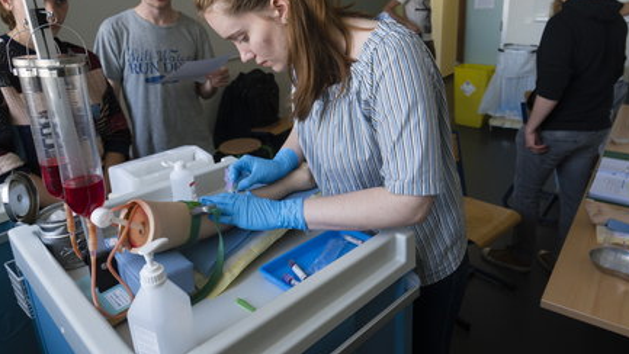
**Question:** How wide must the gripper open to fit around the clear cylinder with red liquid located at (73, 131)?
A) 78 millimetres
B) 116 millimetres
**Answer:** A

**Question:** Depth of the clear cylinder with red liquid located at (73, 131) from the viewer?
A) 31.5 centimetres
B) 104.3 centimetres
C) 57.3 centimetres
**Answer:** B

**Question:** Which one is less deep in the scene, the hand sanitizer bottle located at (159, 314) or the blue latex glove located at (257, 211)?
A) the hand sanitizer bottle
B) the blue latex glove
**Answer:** A

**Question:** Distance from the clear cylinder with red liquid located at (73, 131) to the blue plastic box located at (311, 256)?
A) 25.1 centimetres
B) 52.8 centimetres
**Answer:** B

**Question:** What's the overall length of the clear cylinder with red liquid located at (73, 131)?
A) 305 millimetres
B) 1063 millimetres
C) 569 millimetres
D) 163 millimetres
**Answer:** A

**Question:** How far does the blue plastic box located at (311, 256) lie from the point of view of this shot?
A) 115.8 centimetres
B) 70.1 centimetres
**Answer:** A

